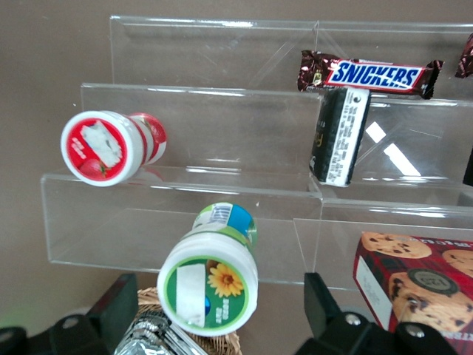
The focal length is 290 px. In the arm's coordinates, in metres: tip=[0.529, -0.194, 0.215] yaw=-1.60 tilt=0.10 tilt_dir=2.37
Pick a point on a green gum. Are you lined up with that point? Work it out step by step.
Green gum: pixel (212, 274)
Where the gripper would land: (222, 275)
Error right in the image: about -0.004 m
Error up in the image: about 0.004 m
Image right, in the arm's axes = (cos(yaw), sin(yaw)) = (cos(-1.60), sin(-1.60)) = (-0.029, -1.000)
Image up, in the arm's axes = (-sin(yaw), cos(yaw)) = (1.000, -0.029)
Move = error right * image right + error up * image up = -0.004 * (-0.029, -1.000) + 0.004 * (1.000, -0.029) = (0.004, 0.004) m
Target = tip + move = (0.529, -0.194) + (0.004, 0.004) = (0.533, -0.190) m
Length of the move = sqrt(0.004^2 + 0.004^2) = 0.006 m
Lined up (within 0.02 m)? 0.006 < 0.02, so yes
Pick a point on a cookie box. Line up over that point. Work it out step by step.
Cookie box: pixel (414, 277)
Where the gripper would land: (222, 275)
Error right in the image: about 0.110 m
Error up in the image: about -0.009 m
Image right, in the arm's axes = (cos(yaw), sin(yaw)) = (cos(-1.60), sin(-1.60)) = (-0.029, -1.000)
Image up, in the arm's axes = (-sin(yaw), cos(yaw)) = (1.000, -0.029)
Move = error right * image right + error up * image up = 0.110 * (-0.029, -1.000) + (-0.009) * (1.000, -0.029) = (-0.012, -0.110) m
Target = tip + move = (0.529, -0.194) + (-0.012, -0.110) = (0.517, -0.304) m
Length of the move = sqrt((-0.012)^2 + (-0.110)^2) = 0.111 m
Already lined up (within 0.02 m)? 0.111 >= 0.02, so no
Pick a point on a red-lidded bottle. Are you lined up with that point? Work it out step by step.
Red-lidded bottle: pixel (111, 146)
Where the gripper would land: (222, 275)
Error right in the image: about -0.083 m
Error up in the image: about 0.066 m
Image right, in the arm's axes = (cos(yaw), sin(yaw)) = (cos(-1.60), sin(-1.60)) = (-0.029, -1.000)
Image up, in the arm's axes = (-sin(yaw), cos(yaw)) = (1.000, -0.029)
Move = error right * image right + error up * image up = -0.083 * (-0.029, -1.000) + 0.066 * (1.000, -0.029) = (0.068, 0.081) m
Target = tip + move = (0.529, -0.194) + (0.068, 0.081) = (0.597, -0.113) m
Length of the move = sqrt(0.068^2 + 0.081^2) = 0.106 m
Lined up (within 0.02 m)? 0.106 >= 0.02, so no
